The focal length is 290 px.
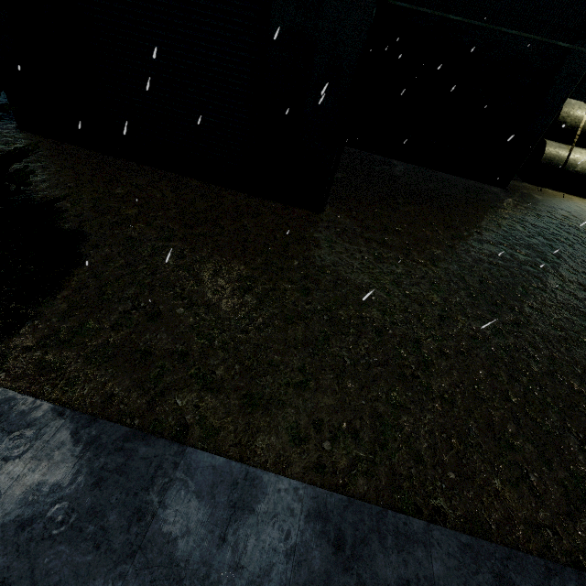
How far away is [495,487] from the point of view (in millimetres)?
3422

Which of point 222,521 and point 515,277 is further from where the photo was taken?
point 515,277

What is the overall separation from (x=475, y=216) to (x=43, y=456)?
40.1ft

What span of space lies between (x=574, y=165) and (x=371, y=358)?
18238mm

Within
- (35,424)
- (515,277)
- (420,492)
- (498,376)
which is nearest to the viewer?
(35,424)

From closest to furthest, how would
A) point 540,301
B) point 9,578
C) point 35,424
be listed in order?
point 9,578, point 35,424, point 540,301

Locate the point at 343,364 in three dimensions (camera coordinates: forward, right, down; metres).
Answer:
(4.33, 0.75, 1.06)

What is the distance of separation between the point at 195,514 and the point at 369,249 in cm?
601

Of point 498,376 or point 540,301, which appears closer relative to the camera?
point 498,376

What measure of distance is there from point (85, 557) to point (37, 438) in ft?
3.89

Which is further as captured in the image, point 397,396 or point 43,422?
point 397,396

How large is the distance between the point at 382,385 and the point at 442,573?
1.97 m

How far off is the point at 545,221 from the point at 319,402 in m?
12.8

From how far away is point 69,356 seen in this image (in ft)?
11.9

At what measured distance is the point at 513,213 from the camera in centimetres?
1127

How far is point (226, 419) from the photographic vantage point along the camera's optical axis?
3410 mm

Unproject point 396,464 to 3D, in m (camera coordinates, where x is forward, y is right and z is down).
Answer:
(3.40, 1.19, 1.99)

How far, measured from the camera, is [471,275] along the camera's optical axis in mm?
7066

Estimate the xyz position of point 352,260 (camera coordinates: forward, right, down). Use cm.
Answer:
(653, 132, -72)

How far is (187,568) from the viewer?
7.68 ft

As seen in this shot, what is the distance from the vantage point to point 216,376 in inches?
149

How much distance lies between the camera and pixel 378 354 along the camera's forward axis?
4605 mm

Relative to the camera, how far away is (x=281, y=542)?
2.57 metres
